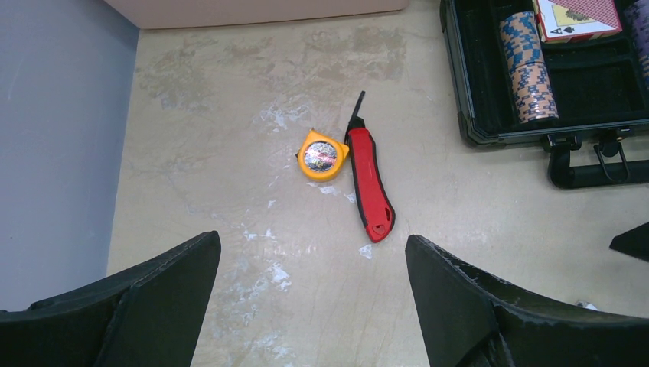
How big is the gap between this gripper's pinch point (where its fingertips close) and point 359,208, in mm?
251

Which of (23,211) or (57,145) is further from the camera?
(57,145)

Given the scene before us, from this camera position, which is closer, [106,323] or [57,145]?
[106,323]

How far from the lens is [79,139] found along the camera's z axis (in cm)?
42.1

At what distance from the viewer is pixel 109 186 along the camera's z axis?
44.7 cm

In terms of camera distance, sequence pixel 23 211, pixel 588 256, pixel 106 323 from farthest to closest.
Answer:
pixel 588 256
pixel 23 211
pixel 106 323

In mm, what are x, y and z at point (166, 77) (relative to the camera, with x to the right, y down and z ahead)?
(-235, -155, 475)

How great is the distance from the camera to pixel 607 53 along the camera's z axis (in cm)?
40.8

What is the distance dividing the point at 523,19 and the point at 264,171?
14.49 inches

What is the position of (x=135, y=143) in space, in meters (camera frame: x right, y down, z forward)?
(-0.271, -0.058, 0.459)

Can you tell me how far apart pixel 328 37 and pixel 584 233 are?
408mm

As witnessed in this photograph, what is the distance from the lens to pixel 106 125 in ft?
1.493

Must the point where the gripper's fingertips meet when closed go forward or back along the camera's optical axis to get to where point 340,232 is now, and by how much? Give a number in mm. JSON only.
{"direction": "forward", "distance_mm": 261}

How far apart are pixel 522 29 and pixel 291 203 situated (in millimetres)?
350

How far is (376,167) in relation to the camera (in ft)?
1.327

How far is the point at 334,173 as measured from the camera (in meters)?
0.408

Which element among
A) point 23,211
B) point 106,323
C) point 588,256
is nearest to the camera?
point 106,323

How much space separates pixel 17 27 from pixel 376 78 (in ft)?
1.340

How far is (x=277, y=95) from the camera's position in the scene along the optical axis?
453 millimetres

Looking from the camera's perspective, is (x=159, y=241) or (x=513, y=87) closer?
(x=513, y=87)

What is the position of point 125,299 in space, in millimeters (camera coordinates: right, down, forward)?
(-49, 27, 78)

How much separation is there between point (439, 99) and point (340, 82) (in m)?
0.133

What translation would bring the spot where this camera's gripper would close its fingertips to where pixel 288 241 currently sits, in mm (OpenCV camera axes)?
(-42, 47, 264)

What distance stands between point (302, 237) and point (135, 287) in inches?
13.03

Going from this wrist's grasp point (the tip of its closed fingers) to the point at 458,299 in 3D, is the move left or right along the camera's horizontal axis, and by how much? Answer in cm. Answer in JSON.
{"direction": "right", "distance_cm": 4.3}

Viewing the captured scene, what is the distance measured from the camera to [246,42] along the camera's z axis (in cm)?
47.4

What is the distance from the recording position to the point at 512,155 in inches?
16.04
